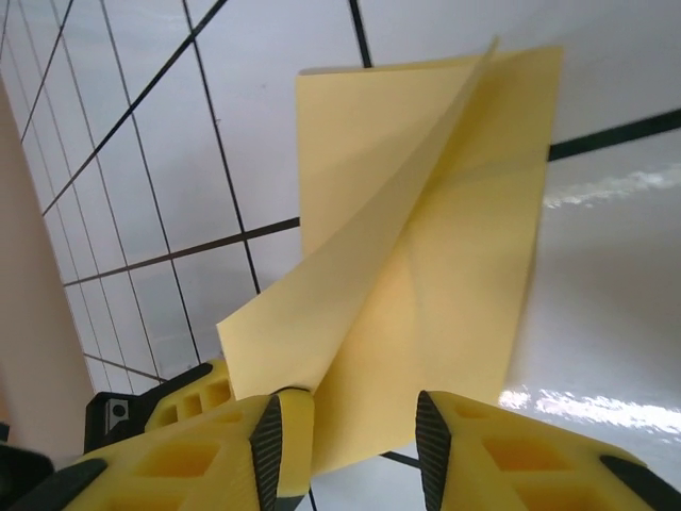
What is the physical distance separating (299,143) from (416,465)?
13.5 centimetres

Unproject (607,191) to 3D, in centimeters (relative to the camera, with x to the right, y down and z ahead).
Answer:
(6.1, -1.6, 9.5)

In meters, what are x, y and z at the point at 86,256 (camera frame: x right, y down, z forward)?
(-0.273, -0.004, 0.448)

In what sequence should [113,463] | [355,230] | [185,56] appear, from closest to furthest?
[113,463], [355,230], [185,56]

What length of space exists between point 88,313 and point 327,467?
0.43 m

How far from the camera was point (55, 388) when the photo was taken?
591 mm

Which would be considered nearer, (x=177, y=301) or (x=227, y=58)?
(x=227, y=58)

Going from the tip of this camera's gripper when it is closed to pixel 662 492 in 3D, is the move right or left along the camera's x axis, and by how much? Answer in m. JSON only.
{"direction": "right", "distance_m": 0.039}

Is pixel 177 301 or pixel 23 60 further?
pixel 23 60

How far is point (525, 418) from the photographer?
2.92 inches

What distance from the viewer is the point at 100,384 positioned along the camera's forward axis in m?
0.56

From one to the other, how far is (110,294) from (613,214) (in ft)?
1.44

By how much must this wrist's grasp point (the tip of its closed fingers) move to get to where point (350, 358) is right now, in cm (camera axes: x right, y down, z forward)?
(0.2, 0.6, 8.0)

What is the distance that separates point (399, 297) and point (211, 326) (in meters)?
0.16

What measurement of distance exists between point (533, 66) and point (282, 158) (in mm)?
103

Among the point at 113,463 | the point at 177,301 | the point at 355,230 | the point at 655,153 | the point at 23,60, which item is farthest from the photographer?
the point at 23,60

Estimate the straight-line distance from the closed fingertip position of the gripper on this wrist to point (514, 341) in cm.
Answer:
5.6

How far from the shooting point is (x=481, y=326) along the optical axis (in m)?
0.13

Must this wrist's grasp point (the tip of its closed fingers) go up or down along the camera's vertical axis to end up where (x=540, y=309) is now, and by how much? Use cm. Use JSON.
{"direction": "up", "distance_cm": 2.1}

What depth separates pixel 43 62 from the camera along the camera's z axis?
0.40 metres

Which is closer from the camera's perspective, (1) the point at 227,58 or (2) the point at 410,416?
(2) the point at 410,416

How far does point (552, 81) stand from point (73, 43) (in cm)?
36.6

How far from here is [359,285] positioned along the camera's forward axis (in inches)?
5.95

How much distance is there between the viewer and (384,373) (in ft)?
0.53

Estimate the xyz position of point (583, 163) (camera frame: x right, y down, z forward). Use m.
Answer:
(0.057, -0.022, 0.097)

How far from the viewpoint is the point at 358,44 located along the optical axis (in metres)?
0.13

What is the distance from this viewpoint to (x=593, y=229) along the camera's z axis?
3.88 inches
